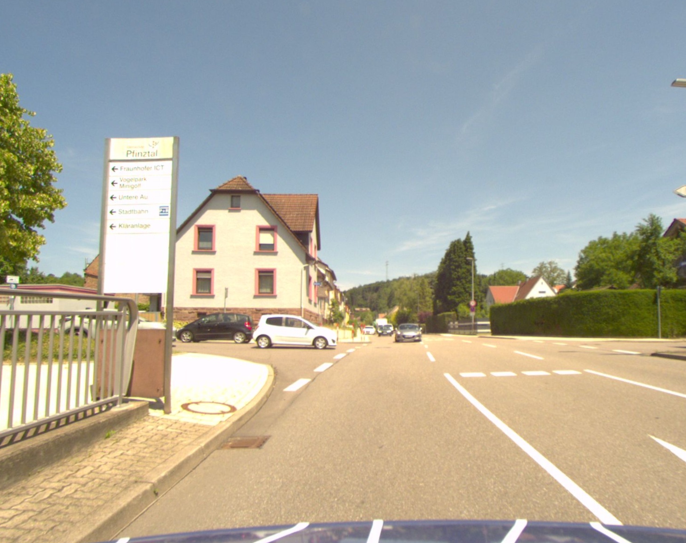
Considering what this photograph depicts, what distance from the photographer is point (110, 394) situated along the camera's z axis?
5.02 metres

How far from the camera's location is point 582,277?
226 ft

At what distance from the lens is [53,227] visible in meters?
12.8

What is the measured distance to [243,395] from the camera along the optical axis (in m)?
7.78

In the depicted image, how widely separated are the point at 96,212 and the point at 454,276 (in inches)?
2245

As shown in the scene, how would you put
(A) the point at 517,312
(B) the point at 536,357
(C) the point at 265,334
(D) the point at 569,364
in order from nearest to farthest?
(D) the point at 569,364 < (B) the point at 536,357 < (C) the point at 265,334 < (A) the point at 517,312

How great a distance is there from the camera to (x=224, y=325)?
851 inches

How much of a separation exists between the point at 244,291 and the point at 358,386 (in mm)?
19497

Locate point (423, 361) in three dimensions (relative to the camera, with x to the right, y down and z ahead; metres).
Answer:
(2.75, 3.07, 13.98)

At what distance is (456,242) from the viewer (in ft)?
200

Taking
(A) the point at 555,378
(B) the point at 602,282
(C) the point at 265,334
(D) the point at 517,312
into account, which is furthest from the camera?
(B) the point at 602,282

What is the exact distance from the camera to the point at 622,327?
79.1 ft

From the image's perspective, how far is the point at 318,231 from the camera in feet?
114

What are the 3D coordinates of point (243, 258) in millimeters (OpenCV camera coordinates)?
(-6246, -709, 28008)

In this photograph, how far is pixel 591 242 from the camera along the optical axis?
73.2m

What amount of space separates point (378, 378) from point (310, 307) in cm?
1935

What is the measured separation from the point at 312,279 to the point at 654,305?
72.8 feet

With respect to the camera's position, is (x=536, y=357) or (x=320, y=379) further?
(x=536, y=357)

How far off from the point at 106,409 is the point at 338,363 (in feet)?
30.1

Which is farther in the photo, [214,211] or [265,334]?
[214,211]

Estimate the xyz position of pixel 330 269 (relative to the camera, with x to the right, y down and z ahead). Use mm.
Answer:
(-1309, -156, 49531)

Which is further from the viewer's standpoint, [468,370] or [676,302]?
[676,302]

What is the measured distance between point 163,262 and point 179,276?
2361cm
